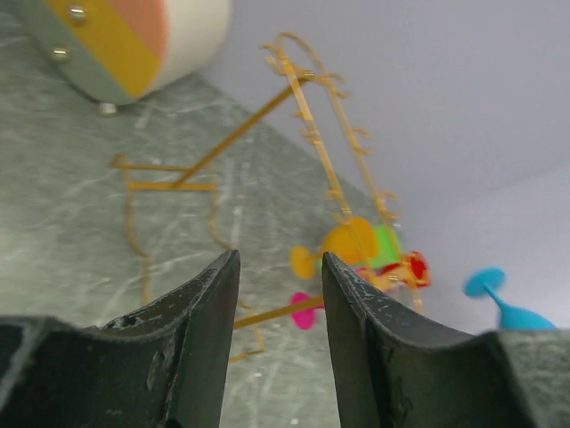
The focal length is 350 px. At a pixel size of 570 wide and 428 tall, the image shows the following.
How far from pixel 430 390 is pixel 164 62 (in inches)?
19.48

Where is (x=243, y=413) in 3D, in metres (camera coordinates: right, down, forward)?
(-0.063, 0.303, 0.531)

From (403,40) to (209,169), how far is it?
1.461ft

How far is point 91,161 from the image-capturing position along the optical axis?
0.517 meters

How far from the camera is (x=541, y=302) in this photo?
792 mm

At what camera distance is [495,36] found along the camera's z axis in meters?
0.634

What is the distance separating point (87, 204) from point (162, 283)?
15.4 cm

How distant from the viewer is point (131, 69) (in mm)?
471

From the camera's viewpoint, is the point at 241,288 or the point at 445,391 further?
the point at 241,288

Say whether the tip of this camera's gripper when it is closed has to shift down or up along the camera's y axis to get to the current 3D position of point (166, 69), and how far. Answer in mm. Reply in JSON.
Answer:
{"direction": "up", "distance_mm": 219}

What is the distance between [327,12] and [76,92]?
1.478ft

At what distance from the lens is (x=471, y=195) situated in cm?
102.2

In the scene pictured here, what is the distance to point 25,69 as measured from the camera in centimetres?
50.1

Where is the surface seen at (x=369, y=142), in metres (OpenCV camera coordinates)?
(0.217, -0.189, 0.891)

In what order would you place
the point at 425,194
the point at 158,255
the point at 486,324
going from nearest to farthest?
the point at 158,255
the point at 486,324
the point at 425,194

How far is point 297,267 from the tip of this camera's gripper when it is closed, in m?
0.596

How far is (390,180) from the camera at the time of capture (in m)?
1.009

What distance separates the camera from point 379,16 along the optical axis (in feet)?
2.050

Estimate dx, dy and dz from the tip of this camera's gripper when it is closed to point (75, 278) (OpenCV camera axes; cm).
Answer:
(-27.0, 6.1, 29.4)

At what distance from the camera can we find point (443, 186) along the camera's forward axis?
3.294ft

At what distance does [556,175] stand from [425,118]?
1.304 feet

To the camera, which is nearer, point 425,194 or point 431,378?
point 431,378

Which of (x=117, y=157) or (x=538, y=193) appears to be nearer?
(x=117, y=157)

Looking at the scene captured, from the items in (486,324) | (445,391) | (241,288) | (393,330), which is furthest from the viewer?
(486,324)

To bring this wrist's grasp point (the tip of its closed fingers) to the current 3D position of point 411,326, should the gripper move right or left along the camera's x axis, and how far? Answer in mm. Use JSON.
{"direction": "right", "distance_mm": 26}

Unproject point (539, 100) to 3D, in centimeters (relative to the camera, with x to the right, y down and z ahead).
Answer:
(54.6, -24.8, 73.6)

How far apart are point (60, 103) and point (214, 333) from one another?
1.826 ft
